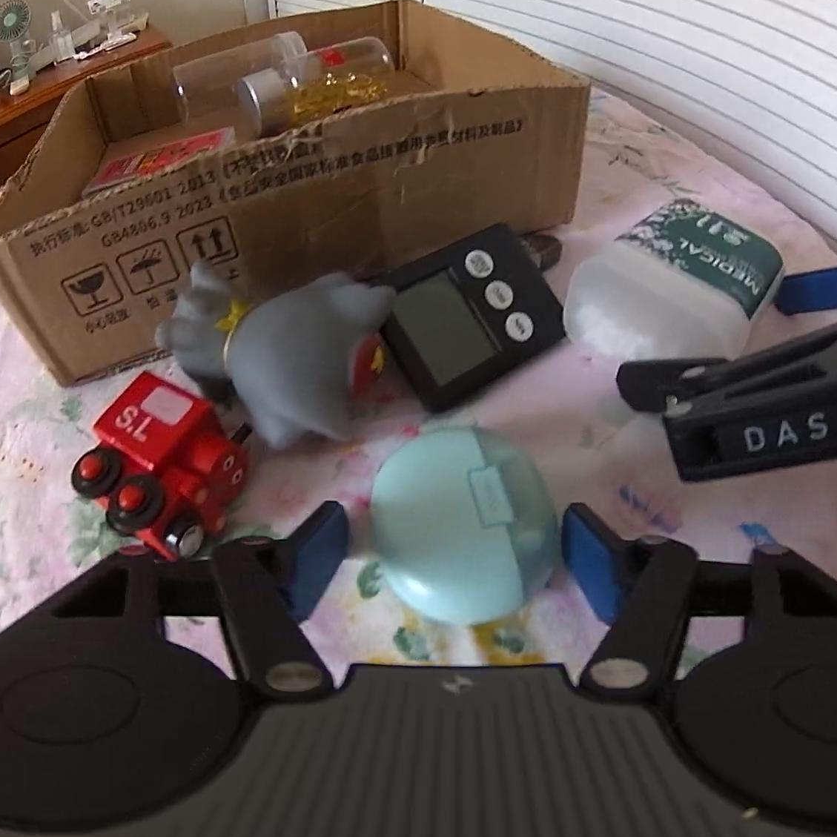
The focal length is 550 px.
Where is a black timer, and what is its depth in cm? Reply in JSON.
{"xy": [477, 308], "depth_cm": 19.8}
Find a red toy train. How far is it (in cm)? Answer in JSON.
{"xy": [164, 468], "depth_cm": 14.5}
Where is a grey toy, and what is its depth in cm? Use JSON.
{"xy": [296, 355], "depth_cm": 15.8}
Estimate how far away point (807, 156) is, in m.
0.370
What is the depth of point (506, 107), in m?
0.193
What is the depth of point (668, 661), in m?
0.061
